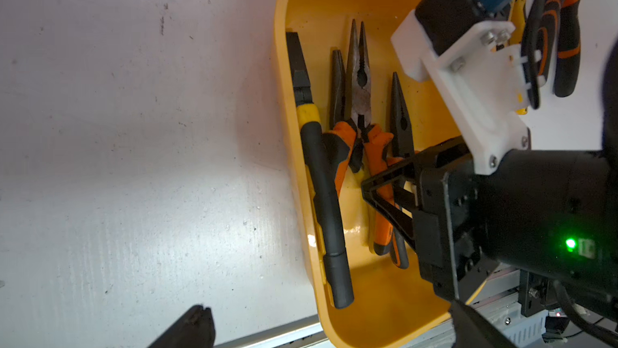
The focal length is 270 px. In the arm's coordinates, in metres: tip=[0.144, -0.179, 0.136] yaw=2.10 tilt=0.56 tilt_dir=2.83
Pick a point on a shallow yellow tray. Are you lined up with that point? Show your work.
Shallow yellow tray: at (396, 307)
Going straight down, the gripper lands at: (259, 221)
Gap right in the image ≈ 0.100 m
Gap up in the image ≈ -0.069 m
Image right, in the arm's axes = (cos(yaw), sin(yaw)) = (cos(2.10), sin(2.10)) = (-0.505, 0.863)
Image up, in the arm's axes = (-sin(yaw), cos(yaw)) = (-0.863, -0.505)
Move = gap right × image right + gap up × image up = 0.100 × (-0.505, 0.863) + (-0.069) × (-0.863, -0.505) = (0.009, 0.121) m
New position = tip + move = (0.144, -0.179) + (0.009, 0.121) = (0.153, -0.058) m
Length of the move = √(0.009² + 0.121²) = 0.121 m
Lined up (within 0.02 m)? 0.121 ≥ 0.02, so no
